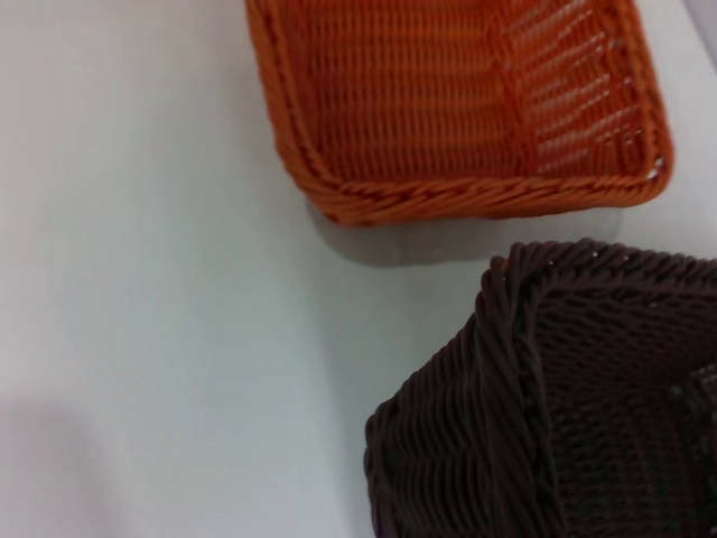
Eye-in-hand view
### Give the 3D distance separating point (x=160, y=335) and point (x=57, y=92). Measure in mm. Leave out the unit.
139

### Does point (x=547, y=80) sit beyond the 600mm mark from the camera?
no

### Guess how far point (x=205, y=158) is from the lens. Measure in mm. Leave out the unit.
367

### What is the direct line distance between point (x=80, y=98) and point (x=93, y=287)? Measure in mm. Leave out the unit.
102

